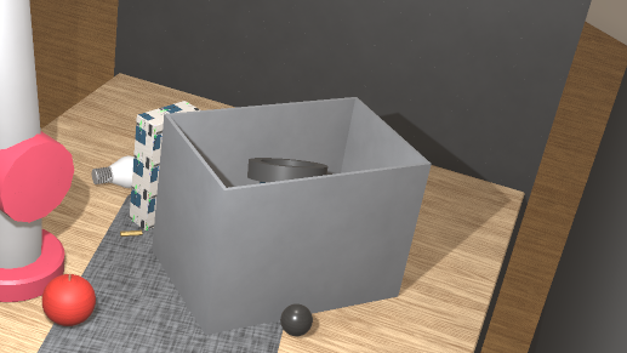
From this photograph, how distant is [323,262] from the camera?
133.3cm

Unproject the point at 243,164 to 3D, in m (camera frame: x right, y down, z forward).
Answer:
(-0.101, -0.017, 1.438)

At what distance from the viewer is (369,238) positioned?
1.351 meters

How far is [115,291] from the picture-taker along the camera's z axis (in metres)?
1.348

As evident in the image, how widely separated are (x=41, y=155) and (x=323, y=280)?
0.403 m

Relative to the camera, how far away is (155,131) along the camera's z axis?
140.5 centimetres

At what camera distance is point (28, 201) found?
1.237 meters

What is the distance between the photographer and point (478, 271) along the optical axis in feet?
5.032

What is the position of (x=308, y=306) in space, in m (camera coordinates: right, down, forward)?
(-0.007, 0.176, 1.363)

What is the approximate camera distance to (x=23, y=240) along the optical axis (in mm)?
1286

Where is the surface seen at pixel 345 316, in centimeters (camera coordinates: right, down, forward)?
(4.3, 19.2, 138.2)

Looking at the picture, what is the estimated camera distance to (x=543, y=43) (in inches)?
65.08

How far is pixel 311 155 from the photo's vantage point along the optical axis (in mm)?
1490

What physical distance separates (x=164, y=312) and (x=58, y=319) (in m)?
0.145

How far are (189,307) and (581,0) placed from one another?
0.789m
